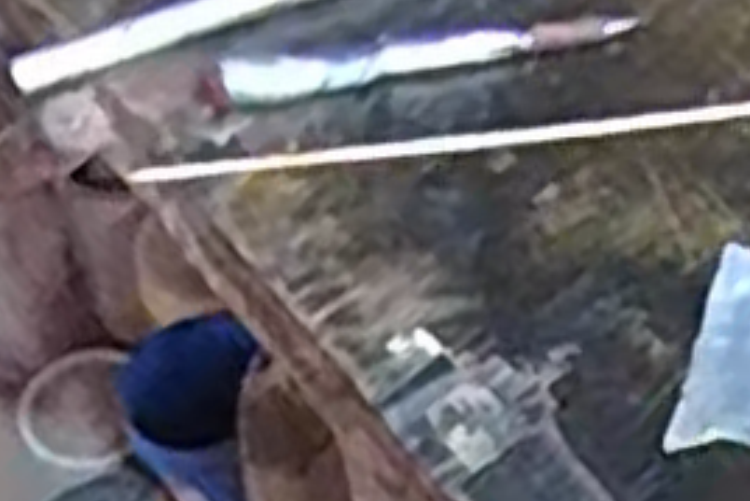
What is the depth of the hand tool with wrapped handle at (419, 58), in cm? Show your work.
Endpoints: (198, 89), (626, 33)
Real size ≈ 13.2 cm
Size in pixels = √((626 - 198)² + (89 - 33)²) = 432 px
Focal length ≈ 1820 px
Depth = focal length × real size / size in pixels = 1820 × 13.2 / 432 = 55.6 cm
